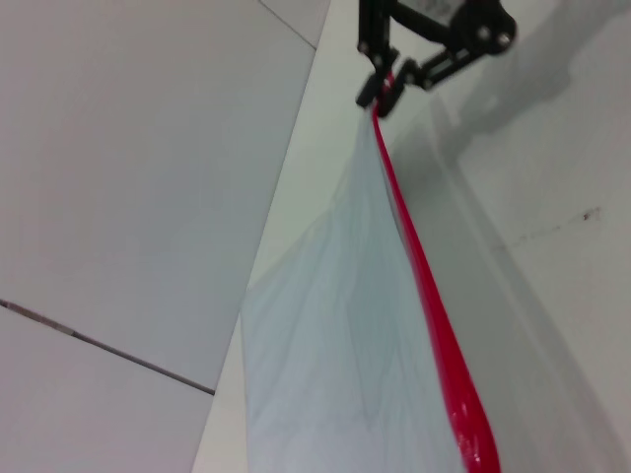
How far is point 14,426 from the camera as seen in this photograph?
34.4cm

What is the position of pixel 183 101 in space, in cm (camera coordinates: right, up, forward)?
(-10.0, 11.1, 48.2)

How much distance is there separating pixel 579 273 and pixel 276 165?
0.34 meters

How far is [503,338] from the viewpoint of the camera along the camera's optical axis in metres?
0.25

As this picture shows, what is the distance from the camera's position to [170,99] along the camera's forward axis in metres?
0.47

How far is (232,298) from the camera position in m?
0.46

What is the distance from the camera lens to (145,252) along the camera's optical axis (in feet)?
1.39

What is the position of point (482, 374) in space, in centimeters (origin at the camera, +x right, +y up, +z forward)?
(7.1, -5.6, 24.7)

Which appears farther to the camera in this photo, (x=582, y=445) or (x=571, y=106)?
(x=571, y=106)

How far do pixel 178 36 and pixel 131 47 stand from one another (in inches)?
1.91

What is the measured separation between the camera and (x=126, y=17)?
1.536 feet

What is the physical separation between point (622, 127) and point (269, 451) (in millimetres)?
242

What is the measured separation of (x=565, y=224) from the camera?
254 millimetres

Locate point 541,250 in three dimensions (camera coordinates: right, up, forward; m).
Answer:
(0.099, -0.005, 0.256)

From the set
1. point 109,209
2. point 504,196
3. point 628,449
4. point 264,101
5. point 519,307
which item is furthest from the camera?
point 264,101

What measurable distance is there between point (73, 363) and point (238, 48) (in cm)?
30.9

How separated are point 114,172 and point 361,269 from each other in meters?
0.19

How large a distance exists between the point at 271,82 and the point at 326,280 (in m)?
0.25

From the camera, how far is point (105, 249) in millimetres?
406

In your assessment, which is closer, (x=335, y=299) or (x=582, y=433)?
(x=582, y=433)

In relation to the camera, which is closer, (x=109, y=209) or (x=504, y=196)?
(x=504, y=196)

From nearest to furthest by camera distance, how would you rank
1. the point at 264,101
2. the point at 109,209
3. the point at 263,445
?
the point at 263,445 < the point at 109,209 < the point at 264,101

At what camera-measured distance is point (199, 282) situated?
0.45 m
